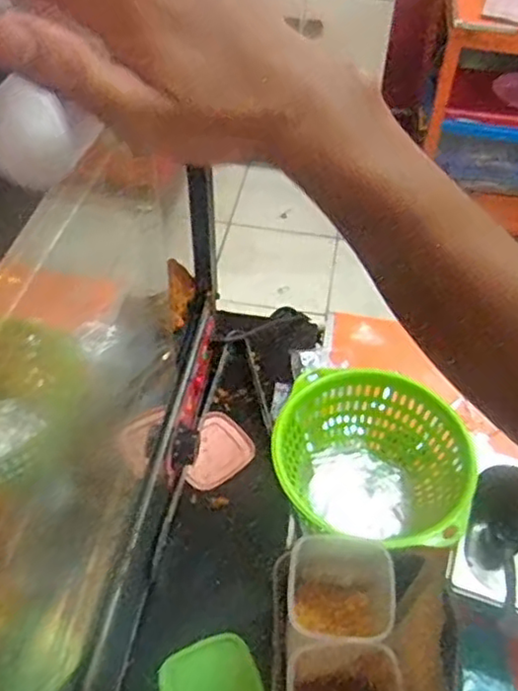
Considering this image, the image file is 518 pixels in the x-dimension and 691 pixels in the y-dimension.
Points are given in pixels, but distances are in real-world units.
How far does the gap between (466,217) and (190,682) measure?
0.574m

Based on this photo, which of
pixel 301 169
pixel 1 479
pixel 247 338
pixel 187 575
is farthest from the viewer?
pixel 247 338

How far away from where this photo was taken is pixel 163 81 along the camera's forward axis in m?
0.238

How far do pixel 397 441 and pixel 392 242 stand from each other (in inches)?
22.94

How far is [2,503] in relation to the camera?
0.663 meters

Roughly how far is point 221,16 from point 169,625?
0.655 metres

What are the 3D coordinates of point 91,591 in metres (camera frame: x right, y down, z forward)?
(-0.151, 0.222, 0.620)

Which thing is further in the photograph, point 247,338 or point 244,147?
point 247,338

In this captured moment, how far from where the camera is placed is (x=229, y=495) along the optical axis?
0.817m

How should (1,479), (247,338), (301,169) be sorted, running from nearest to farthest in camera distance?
(301,169)
(1,479)
(247,338)

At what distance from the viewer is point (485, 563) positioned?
2.567 ft

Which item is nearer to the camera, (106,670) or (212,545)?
(106,670)

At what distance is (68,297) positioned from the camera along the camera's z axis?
105.8cm

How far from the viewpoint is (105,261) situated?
41.06 inches

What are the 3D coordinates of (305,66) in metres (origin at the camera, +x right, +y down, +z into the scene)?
(0.019, -0.112, 0.262)

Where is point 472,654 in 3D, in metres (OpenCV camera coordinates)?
(0.214, 0.310, 0.677)

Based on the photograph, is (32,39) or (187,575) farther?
(187,575)

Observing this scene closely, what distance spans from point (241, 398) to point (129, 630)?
0.334 meters

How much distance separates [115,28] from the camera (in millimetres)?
229

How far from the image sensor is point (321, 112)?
264 mm

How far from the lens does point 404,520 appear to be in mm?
810

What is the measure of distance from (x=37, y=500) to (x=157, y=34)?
0.541 metres

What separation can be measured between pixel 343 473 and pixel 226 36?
0.662m
